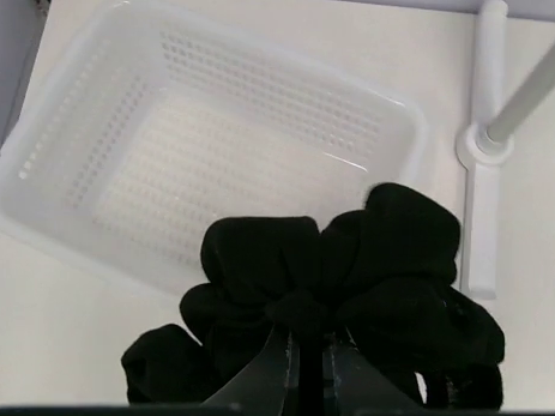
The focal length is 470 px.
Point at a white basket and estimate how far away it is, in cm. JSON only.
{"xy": [172, 121], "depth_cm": 53.3}
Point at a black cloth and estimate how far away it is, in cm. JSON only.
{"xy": [374, 277], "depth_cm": 15.7}
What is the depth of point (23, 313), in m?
0.486
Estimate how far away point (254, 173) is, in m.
0.520
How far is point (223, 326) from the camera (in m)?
0.150
